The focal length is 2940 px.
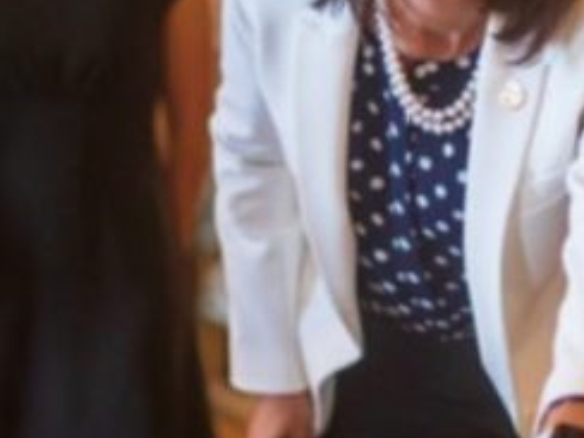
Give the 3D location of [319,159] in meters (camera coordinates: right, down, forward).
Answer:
(0.03, -0.06, 2.83)

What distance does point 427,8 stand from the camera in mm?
2779

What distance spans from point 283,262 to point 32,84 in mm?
1519

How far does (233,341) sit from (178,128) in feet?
5.23

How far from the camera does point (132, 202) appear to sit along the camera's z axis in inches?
175

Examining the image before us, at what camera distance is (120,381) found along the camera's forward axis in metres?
4.44

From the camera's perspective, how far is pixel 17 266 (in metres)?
4.43

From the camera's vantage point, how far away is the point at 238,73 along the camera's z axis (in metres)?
2.92

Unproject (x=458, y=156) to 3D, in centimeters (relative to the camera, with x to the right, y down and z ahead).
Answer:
(16, -6, 278)

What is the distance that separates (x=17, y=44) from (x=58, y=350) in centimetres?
46

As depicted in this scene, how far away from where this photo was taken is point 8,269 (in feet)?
14.5

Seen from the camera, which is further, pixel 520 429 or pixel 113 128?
pixel 113 128

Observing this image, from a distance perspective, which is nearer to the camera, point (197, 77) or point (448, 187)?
point (448, 187)

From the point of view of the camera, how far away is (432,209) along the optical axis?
111 inches

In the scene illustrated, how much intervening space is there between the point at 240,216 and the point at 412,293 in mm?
199

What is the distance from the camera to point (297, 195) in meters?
2.91

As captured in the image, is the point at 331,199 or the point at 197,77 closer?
the point at 331,199

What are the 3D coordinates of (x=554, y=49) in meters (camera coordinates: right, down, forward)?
(0.24, -0.16, 2.69)

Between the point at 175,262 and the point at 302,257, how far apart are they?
158cm

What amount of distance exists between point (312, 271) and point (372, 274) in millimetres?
70

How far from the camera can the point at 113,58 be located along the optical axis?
4.39 metres
